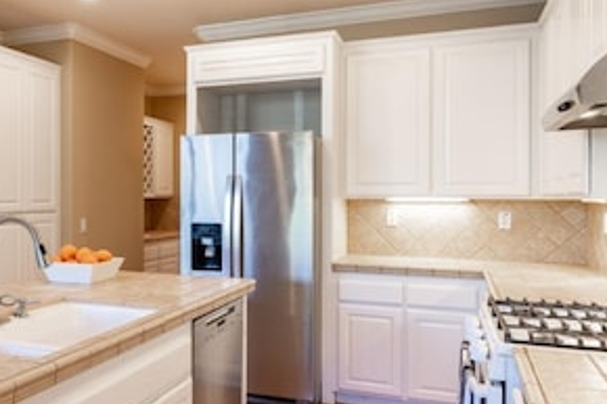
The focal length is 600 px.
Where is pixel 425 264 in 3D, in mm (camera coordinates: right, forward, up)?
(728, 3976, -390)

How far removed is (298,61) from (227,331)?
206cm

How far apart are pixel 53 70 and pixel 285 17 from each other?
1.84 m

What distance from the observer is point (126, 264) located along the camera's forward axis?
537 centimetres

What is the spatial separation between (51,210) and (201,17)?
188 cm

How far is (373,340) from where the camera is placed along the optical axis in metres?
3.95

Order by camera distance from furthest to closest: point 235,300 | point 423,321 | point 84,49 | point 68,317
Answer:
point 84,49
point 423,321
point 235,300
point 68,317

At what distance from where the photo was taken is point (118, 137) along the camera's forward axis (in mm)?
5178

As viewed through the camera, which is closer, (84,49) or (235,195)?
(235,195)

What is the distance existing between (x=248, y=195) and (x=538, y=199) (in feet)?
5.95

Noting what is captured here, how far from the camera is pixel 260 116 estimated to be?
469 cm

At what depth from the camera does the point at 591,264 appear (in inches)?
158

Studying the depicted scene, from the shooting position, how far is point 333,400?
4.05 m

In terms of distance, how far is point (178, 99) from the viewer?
23.9 feet

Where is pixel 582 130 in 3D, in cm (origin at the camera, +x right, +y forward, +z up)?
(118, 289, 32)

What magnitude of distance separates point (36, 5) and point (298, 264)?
255 centimetres

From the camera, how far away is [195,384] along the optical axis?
2348mm

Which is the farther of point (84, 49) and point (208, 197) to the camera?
point (84, 49)

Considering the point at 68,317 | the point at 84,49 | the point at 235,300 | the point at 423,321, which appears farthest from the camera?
the point at 84,49

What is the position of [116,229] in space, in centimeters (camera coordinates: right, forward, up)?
(-170, 516, -24)

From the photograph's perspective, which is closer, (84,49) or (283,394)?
(283,394)

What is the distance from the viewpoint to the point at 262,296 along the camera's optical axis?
12.8 feet

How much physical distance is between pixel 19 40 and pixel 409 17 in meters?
3.03
